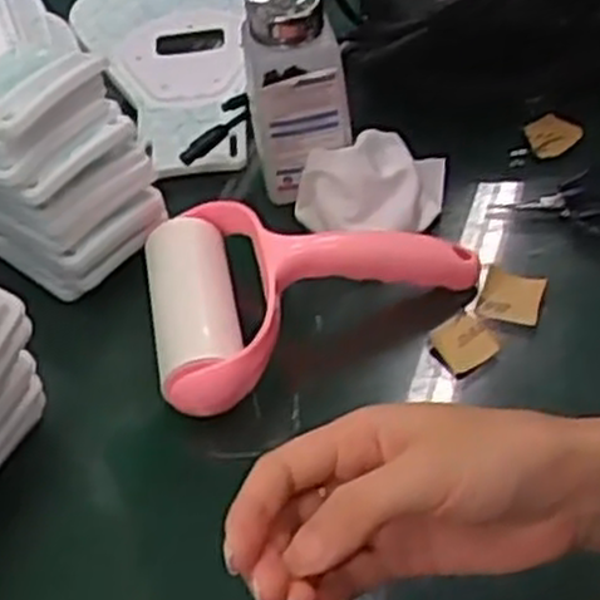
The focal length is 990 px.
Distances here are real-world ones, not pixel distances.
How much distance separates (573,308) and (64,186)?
27.4cm

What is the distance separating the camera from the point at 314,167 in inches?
22.00

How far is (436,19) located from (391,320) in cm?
18.4

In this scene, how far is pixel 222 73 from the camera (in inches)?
26.86

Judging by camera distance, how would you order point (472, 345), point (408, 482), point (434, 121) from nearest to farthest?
point (408, 482), point (472, 345), point (434, 121)

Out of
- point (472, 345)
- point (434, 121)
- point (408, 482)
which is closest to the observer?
point (408, 482)

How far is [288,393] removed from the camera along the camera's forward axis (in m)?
0.54

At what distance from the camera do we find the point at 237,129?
61.5cm

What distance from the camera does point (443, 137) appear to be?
0.61 meters

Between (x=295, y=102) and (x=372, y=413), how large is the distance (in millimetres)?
243

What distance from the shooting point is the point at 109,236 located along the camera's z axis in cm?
55.2

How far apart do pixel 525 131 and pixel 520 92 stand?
2.6cm

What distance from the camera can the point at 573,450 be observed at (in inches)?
13.32

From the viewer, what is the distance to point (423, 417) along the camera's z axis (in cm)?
34.5

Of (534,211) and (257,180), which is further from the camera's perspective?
(257,180)

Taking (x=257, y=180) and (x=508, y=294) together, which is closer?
(x=508, y=294)

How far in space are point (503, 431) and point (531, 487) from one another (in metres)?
0.02

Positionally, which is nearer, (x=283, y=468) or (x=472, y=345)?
(x=283, y=468)

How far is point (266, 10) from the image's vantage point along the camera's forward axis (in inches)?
19.98

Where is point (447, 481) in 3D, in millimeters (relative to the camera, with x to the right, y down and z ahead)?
(49, 60, 325)

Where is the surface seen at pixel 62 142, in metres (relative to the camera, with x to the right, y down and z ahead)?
(-0.118, -0.079, 0.496)

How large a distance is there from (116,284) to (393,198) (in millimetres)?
169

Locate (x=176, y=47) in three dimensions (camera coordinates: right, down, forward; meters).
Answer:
(-0.088, -0.180, 0.702)
